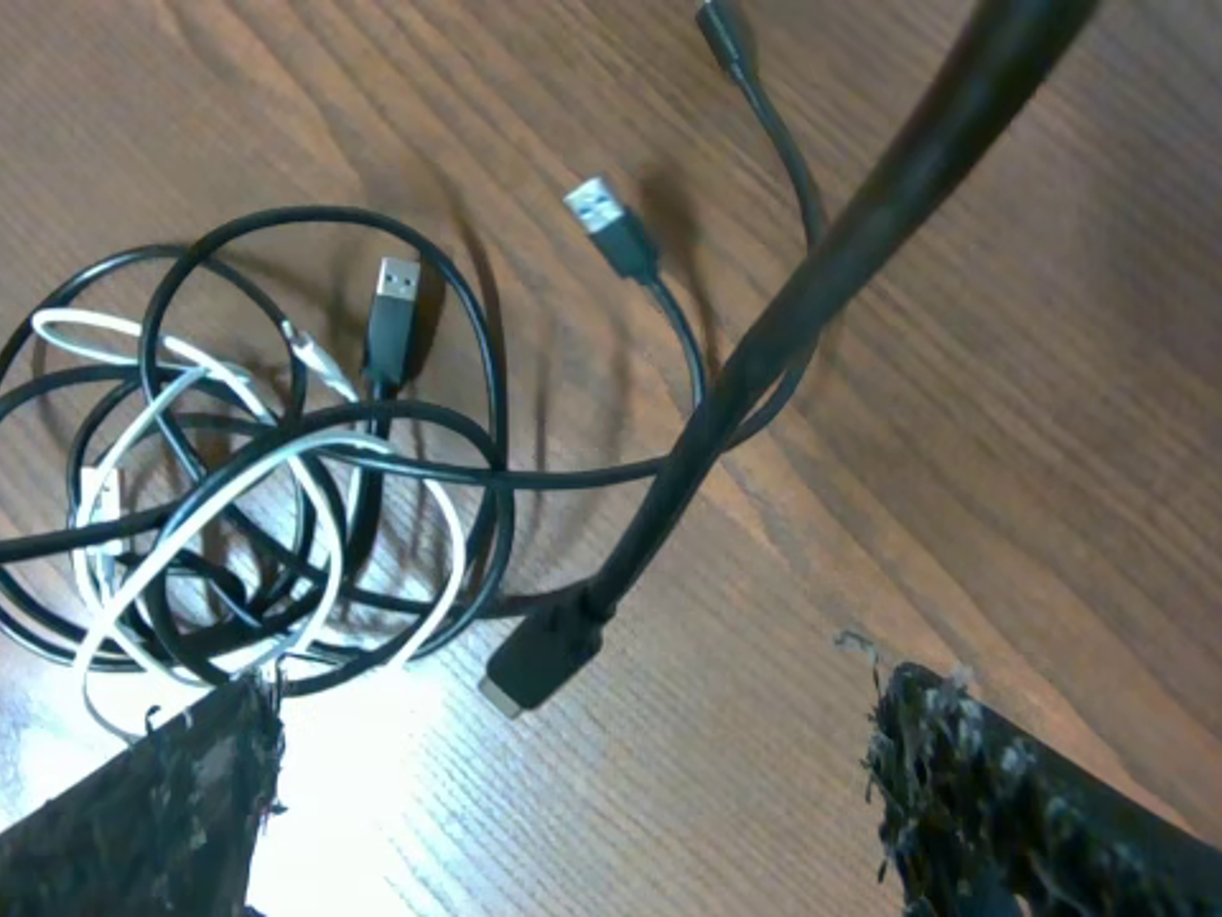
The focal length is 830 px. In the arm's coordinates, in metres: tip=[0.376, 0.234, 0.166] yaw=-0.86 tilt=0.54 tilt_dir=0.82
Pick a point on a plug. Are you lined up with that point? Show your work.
Plug: at (390, 332)
Spot straight below the gripper: (594, 619)
Offset right in the picture ≈ -0.066 m
Offset up in the picture ≈ 0.092 m
Picture right, in the arm's axes = (cos(yaw), sin(yaw)) = (cos(-0.86), sin(-0.86)) = (0.652, -0.758)
Picture up, in the arm's axes = (-sin(yaw), cos(yaw)) = (0.758, 0.652)
Move = offset right × picture right + offset up × picture up = -0.066 × (0.652, -0.758) + 0.092 × (0.758, 0.652) = (0.027, 0.110) m
Target = tip + move = (0.376, 0.234) + (0.027, 0.110) = (0.403, 0.344) m
Distance to move = √(0.027² + 0.110²) = 0.113 m
Lined up (within 0.02 m)? 0.113 ≥ 0.02, so no
